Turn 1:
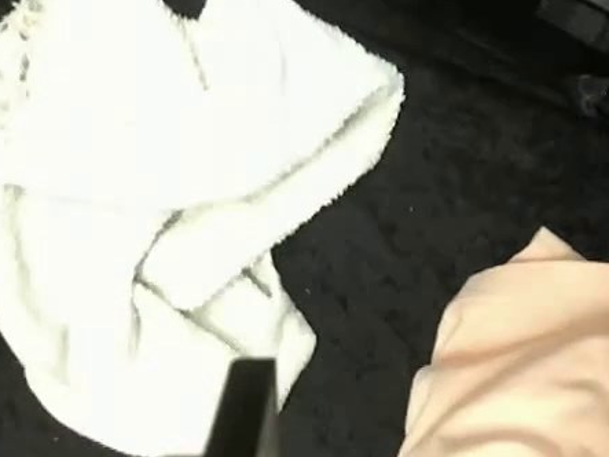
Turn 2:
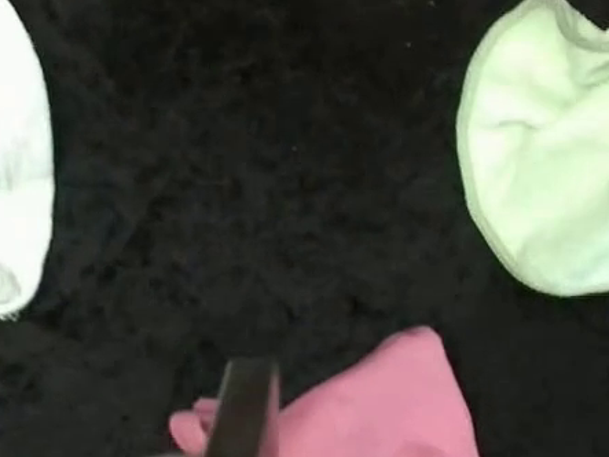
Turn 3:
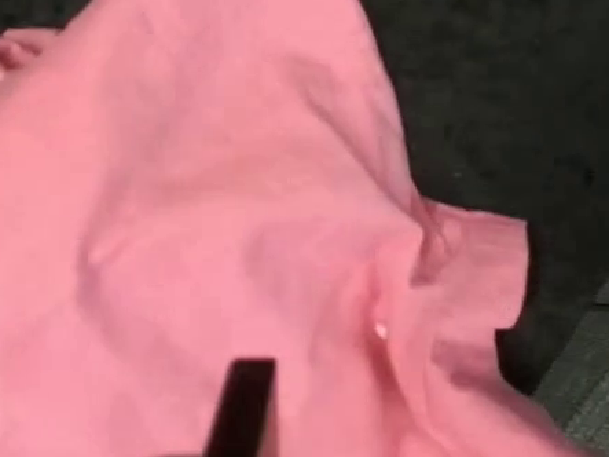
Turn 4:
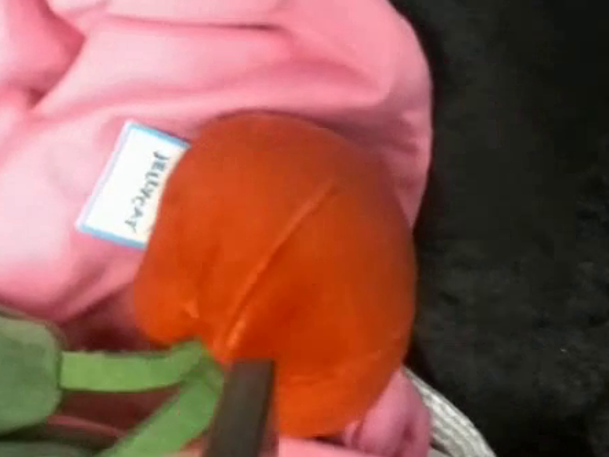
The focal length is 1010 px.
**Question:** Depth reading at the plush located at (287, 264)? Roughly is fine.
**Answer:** ~227 millimeters.

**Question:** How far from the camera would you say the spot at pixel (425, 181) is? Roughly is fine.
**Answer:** ~298 millimeters.

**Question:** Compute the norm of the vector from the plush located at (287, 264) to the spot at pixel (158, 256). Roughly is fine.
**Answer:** ~34 millimeters.

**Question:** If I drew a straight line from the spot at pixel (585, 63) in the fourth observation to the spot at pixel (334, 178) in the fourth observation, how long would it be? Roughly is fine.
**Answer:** ~89 millimeters.

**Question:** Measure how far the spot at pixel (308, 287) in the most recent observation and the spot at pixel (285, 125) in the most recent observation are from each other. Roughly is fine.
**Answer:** ~43 millimeters.

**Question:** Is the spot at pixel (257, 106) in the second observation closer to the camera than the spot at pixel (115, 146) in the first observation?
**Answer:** Yes.

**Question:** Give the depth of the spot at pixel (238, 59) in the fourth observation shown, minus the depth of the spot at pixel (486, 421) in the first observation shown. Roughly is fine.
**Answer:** -187 millimeters.

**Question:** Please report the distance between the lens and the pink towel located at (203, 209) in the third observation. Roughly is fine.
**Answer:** ~283 millimeters.

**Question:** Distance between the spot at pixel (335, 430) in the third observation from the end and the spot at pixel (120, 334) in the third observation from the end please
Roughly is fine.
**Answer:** ~116 millimeters.

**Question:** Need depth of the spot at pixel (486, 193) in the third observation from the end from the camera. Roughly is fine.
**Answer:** ~402 millimeters.

